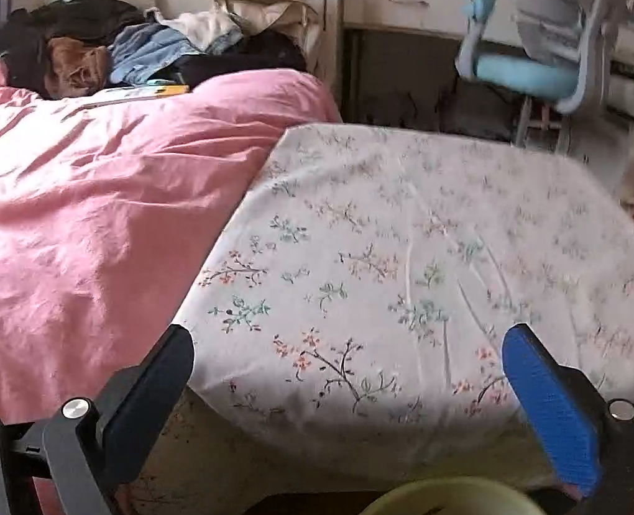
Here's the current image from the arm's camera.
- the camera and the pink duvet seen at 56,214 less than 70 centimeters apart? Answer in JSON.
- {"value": true}
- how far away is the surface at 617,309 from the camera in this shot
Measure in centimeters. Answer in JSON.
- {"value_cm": 26.2}
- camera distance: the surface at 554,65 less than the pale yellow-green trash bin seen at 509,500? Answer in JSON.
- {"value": false}
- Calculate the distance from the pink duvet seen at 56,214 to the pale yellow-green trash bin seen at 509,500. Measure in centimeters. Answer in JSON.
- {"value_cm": 52.4}
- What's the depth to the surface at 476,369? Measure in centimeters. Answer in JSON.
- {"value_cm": 22.8}
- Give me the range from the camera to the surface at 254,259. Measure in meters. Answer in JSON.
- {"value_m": 0.322}
